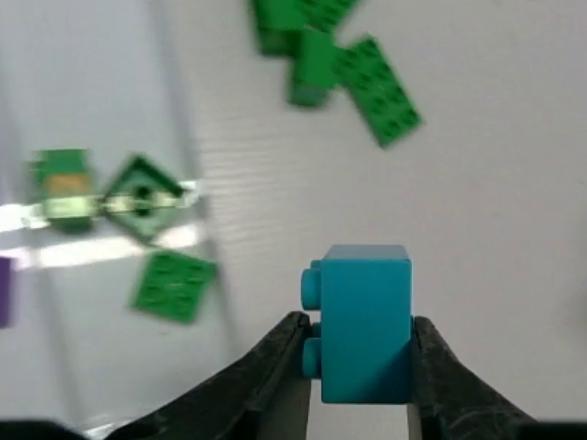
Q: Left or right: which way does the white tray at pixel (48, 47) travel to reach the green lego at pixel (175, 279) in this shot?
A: Right.
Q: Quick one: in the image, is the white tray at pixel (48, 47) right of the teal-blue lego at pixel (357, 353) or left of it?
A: Left.
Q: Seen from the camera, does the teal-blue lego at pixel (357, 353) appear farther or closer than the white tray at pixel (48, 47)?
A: Closer.
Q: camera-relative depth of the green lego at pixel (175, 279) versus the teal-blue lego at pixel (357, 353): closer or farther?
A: Farther.
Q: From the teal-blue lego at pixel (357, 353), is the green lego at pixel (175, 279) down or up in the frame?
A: Up.
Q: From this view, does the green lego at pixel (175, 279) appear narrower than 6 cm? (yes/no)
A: Yes.
